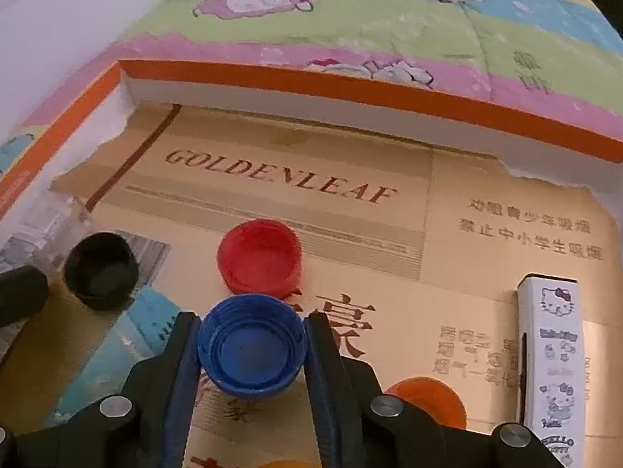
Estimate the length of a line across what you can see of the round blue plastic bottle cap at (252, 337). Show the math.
Actual size ≈ 2.9 cm
Edge pixels: (252, 293), (252, 398)
Size in pixels = 398 - 293 = 105 px
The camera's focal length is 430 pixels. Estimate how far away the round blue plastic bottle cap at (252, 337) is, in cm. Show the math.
Depth = focal length · actual size / size in pixels = 430 · 2.9 / 105 = 11.9 cm
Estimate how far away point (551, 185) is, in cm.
17.5
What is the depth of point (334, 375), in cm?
8.6
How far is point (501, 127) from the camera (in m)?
0.178
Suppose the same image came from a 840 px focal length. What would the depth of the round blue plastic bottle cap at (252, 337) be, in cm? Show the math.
Depth = focal length · actual size / size in pixels = 840 · 2.9 / 105 = 23.2 cm
